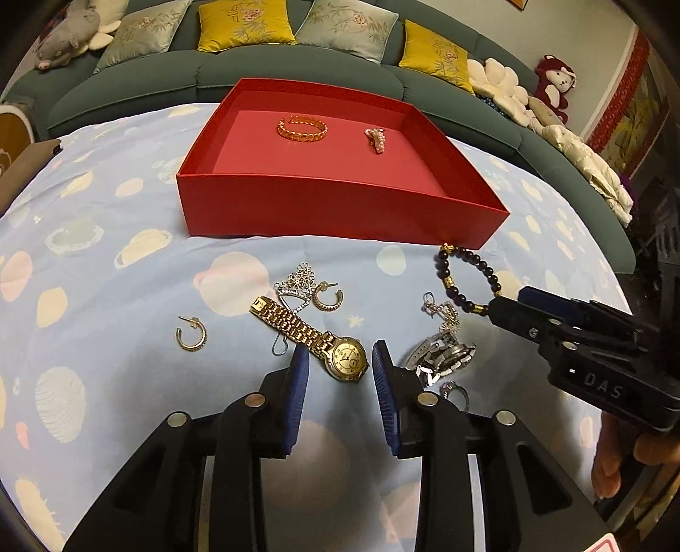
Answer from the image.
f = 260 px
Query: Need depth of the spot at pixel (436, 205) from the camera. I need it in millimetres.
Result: 161mm.
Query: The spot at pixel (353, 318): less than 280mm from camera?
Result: Yes.
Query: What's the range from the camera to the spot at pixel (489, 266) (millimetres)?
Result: 209mm.
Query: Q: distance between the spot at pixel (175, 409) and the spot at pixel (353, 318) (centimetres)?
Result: 10.9cm.
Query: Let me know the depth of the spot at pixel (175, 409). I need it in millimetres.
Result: 97mm.
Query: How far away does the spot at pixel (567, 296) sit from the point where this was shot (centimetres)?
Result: 23.1cm.
